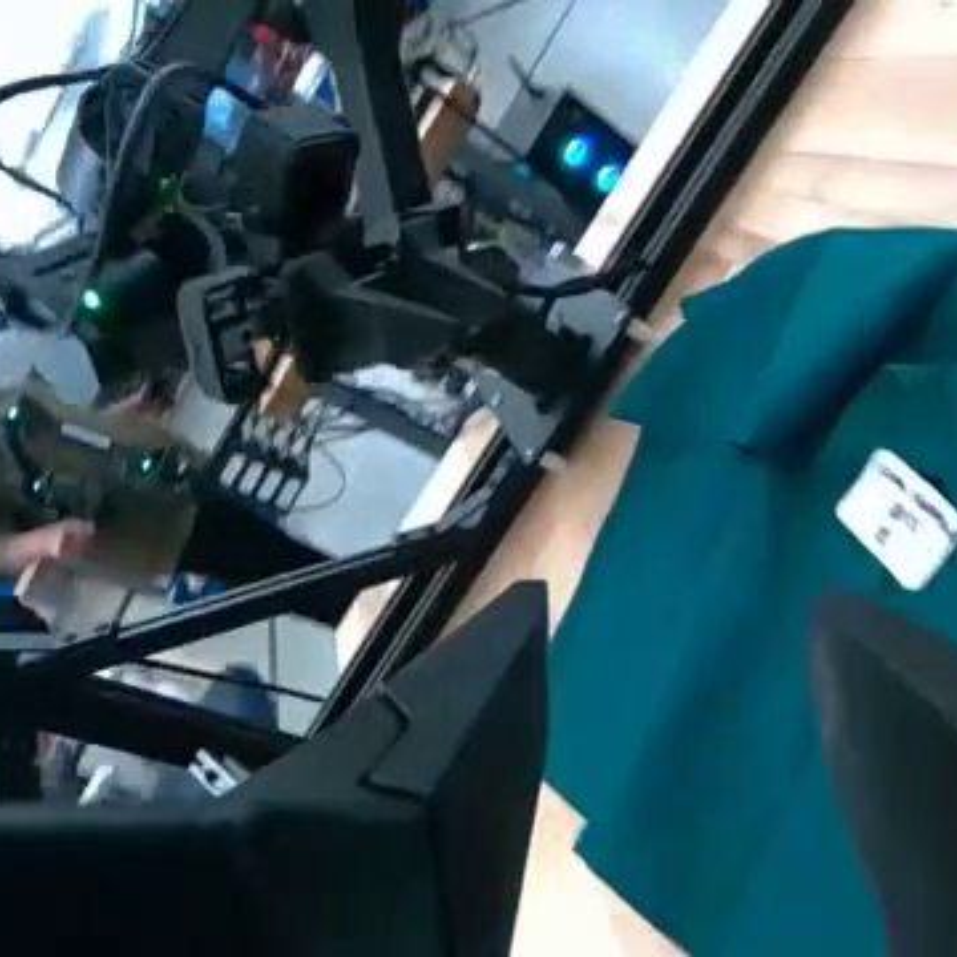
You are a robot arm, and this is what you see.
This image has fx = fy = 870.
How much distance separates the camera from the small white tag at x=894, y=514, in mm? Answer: 341
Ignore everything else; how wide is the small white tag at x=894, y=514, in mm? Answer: 34
